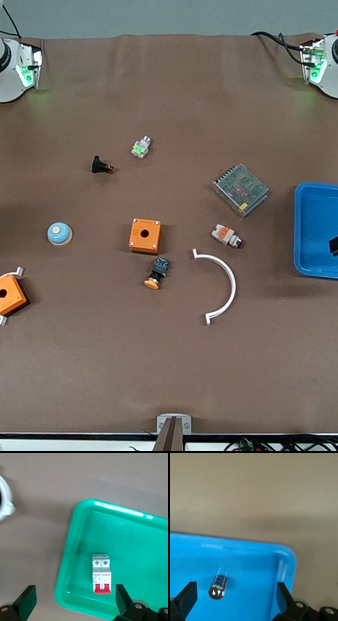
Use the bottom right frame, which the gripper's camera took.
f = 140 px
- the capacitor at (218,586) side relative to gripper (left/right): left
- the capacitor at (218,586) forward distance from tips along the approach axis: 3.2 inches
